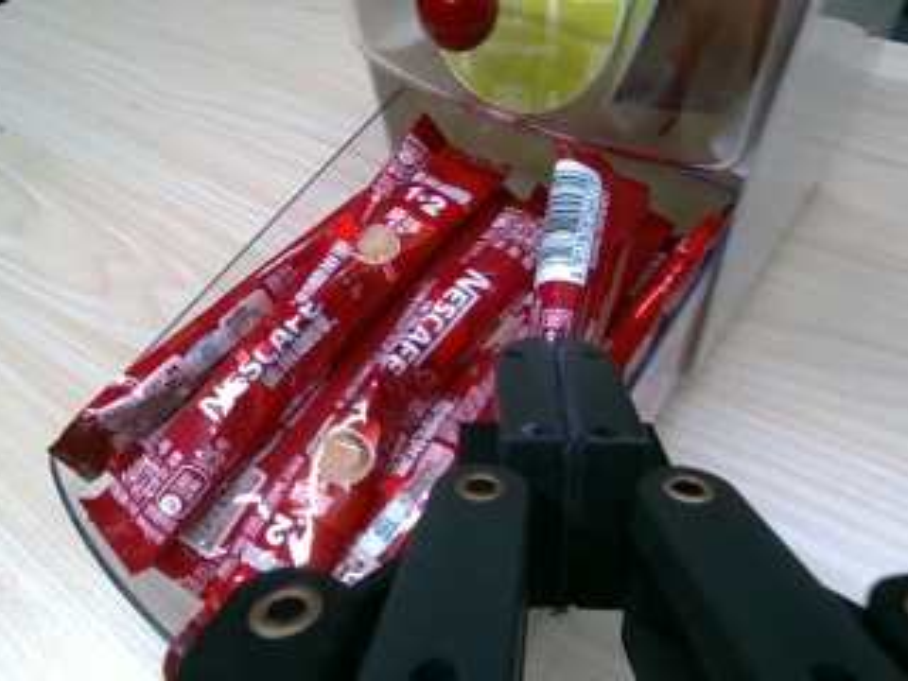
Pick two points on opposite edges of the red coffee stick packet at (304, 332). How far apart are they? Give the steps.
Actual span ≈ 14.7 cm
Endpoints: (110, 544), (467, 155)
Apparent span = √((467 − 110)² + (544 − 155)²) = 528 px
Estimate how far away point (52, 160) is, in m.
0.347
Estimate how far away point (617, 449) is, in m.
0.077
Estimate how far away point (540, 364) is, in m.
0.100
